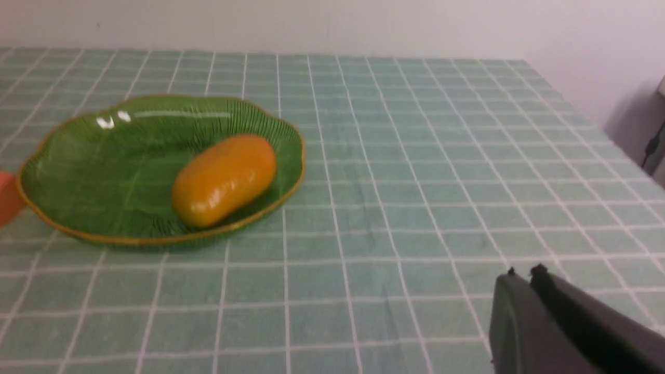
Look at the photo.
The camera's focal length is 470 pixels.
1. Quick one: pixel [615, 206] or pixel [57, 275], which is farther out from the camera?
pixel [615, 206]
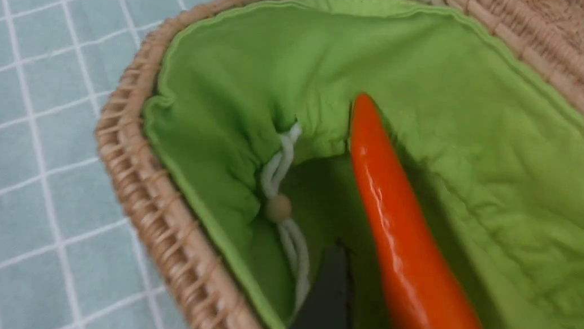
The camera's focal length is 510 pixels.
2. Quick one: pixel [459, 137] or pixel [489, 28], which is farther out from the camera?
pixel [459, 137]
